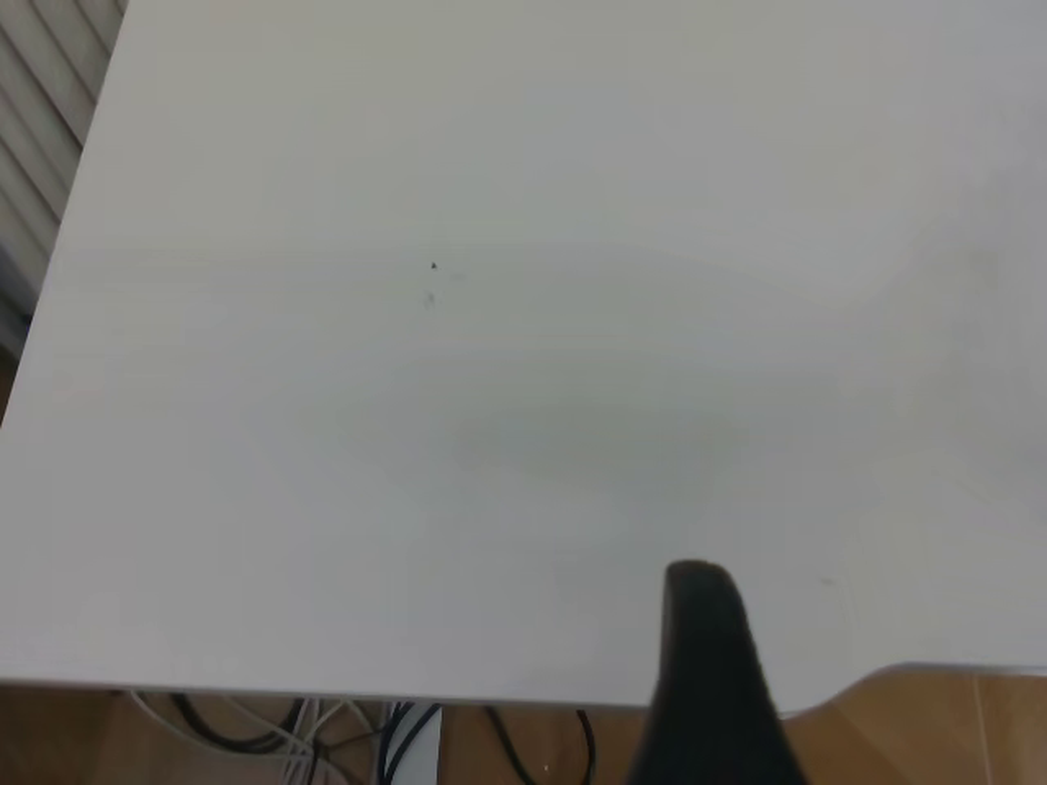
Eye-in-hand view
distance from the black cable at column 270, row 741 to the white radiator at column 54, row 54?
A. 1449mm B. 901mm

B

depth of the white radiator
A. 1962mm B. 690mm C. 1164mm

B

